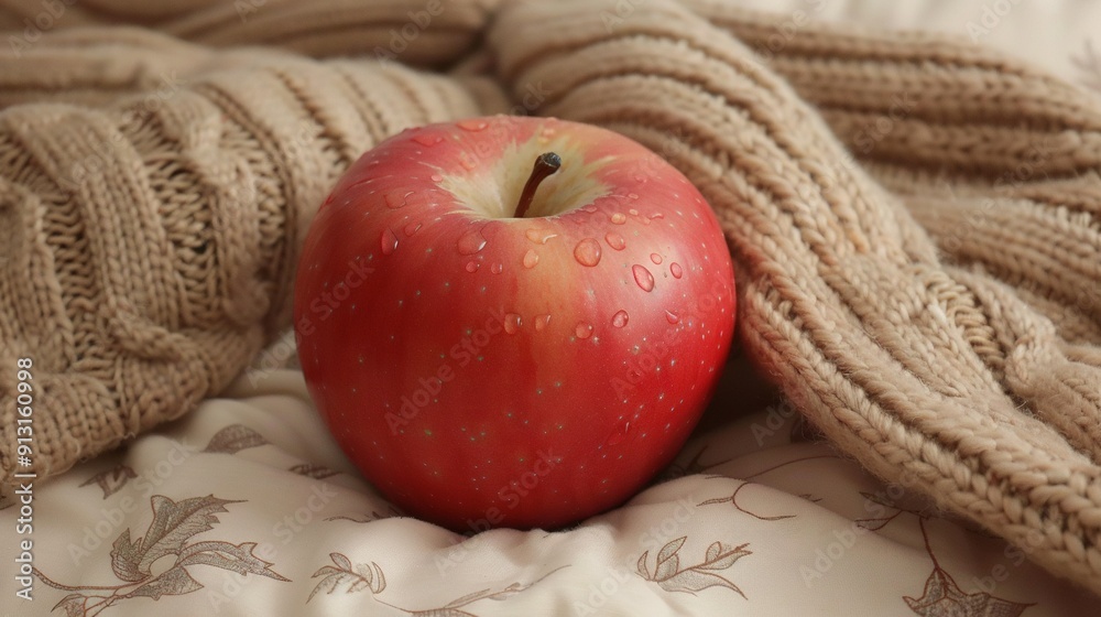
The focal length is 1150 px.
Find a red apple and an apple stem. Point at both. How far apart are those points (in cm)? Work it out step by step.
Red apple: at (512, 317), depth ≈ 20.1 cm
Apple stem: at (536, 180), depth ≈ 22.1 cm
Difference across the image ≈ 2.7 cm
Depth difference = 22.1 - 20.1 = 2.0 cm
Straight-line distance = sqrt(difference across the image^2 + depth difference^2) = sqrt(2.7^2 + 2.0^2) = 3.4 cm
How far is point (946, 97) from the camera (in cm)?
28.0
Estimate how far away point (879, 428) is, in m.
0.213
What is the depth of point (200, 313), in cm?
24.8
